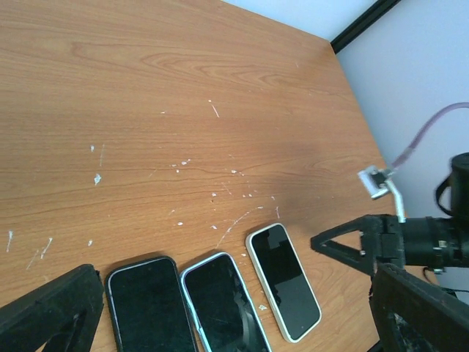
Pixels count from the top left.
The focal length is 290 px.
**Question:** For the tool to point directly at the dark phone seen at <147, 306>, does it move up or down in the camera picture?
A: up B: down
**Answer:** B

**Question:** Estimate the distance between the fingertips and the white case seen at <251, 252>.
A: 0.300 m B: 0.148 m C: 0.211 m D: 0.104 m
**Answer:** A

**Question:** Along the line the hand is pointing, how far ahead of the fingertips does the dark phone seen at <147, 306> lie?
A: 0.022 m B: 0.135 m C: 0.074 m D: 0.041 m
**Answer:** B

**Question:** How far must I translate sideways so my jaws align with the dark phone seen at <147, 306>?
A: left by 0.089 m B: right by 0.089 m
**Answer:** A

